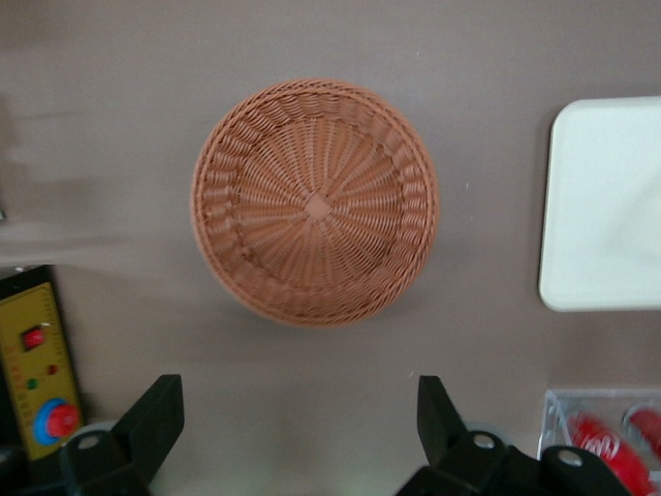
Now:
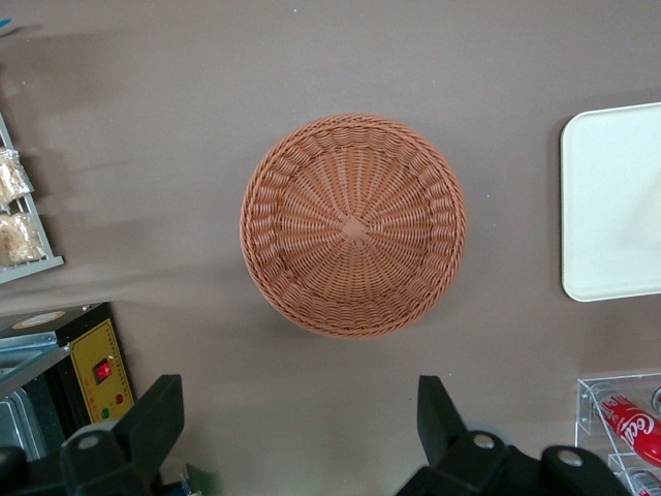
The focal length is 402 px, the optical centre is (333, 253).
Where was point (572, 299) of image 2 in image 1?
[548, 305]
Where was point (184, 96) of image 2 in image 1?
[143, 45]
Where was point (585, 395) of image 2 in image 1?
[551, 408]
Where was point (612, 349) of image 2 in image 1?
[586, 363]
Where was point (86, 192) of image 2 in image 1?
[30, 143]
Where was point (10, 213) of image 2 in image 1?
out of view
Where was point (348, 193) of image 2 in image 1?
[314, 169]
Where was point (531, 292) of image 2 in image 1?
[505, 294]
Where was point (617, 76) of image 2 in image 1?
[619, 65]
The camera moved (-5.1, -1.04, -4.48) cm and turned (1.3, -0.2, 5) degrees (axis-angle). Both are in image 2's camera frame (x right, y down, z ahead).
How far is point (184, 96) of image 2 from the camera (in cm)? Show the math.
Match in image 1: (143, 45)
Lens distortion: small
Without the rotation = (143, 45) rotated by (-1.3, 0.2, -5) degrees = (130, 74)
Shift in x = 130 − 184 = -54 px
Pixels from centre = 130 − 333 = -203 px
Depth = (focal length × move right − pixels from centre × move ahead) / shift = (402 × (-5.1) − (-203) × (-4.48)) / (-54) = (-2050.2 − 909.44) / (-54) = -2959.64 / (-54) = 54.8 cm
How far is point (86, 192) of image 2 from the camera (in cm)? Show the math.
Match in image 1: (30, 143)
Lens distortion: small
Without the rotation = (30, 143) rotated by (-1.3, 0.2, -5) degrees = (26, 179)
Shift in x = 26 − 86 = -60 px
Pixels from centre = 26 − 333 = -307 px
Depth = (focal length × move right − pixels from centre × move ahead) / shift = (402 × (-5.1) − (-307) × (-4.48)) / (-60) = (-2050.2 − 1375.36) / (-60) = -3425.56 / (-60) = 57.1 cm
